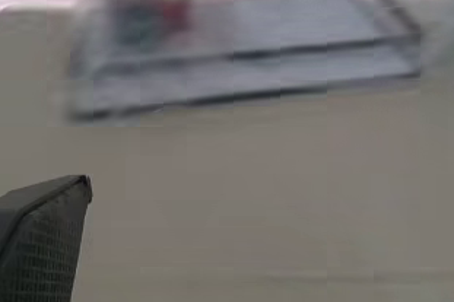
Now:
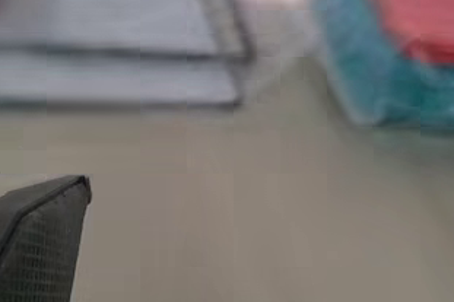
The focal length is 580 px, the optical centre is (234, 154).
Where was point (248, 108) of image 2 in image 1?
[427, 76]
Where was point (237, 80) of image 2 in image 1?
[410, 57]
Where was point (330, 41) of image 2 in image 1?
out of view
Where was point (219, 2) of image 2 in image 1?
[377, 0]
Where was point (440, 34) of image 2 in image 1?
out of view
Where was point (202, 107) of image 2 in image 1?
[382, 81]
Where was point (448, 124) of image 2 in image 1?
out of view
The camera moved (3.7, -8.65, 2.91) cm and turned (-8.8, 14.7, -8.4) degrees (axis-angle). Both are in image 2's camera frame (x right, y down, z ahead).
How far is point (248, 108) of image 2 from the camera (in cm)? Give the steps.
In image 1: (427, 76)
Lens distortion: small
With the camera's turn undone = (427, 76) rotated by (8.8, -14.7, 8.4) degrees = (290, 7)
Parallax in y = 7 - 108 = -101 px
Pixels from centre = 7 - 154 = -147 px
Depth = (focal length * move down - pixels from centre * move ahead) / parallax = (580 * (-8.65) - (-147) * 2.91) / (-101) = (-5017 - (-427.77)) / (-101) = -4589.23 / (-101) = 45.4 cm
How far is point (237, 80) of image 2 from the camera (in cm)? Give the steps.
In image 1: (410, 57)
Lens distortion: small
With the camera's turn undone = (410, 57) rotated by (8.8, -14.7, 8.4) degrees = (278, -15)
Parallax in y = -15 - 80 = -95 px
Pixels from centre = -15 - 154 = -169 px
Depth = (focal length * move down - pixels from centre * move ahead) / parallax = (580 * (-8.65) - (-169) * 2.91) / (-95) = (-5017 - (-491.79)) / (-95) = -4525.21 / (-95) = 47.6 cm
